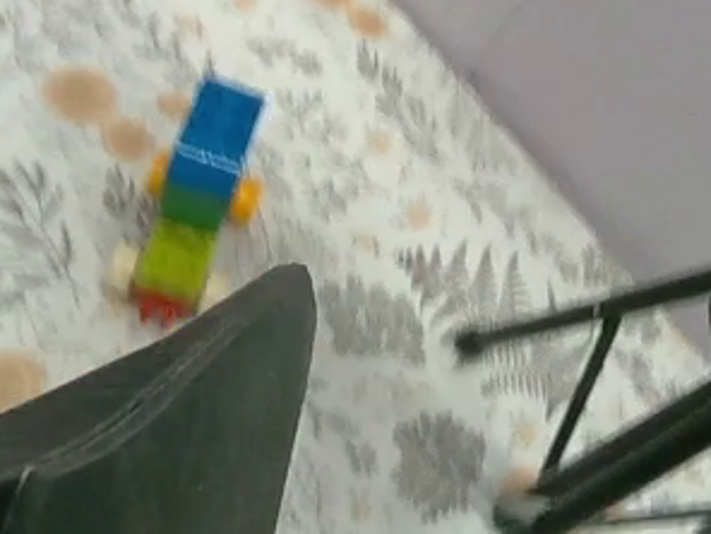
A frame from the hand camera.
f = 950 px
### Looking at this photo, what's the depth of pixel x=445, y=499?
21.5 inches.

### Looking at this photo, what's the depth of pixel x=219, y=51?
25.0 inches.

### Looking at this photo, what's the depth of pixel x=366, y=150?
25.1 inches.

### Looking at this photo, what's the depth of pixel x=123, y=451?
3.4 inches.

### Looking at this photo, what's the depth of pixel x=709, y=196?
23.4 inches.

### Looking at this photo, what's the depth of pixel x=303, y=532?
20.3 inches.

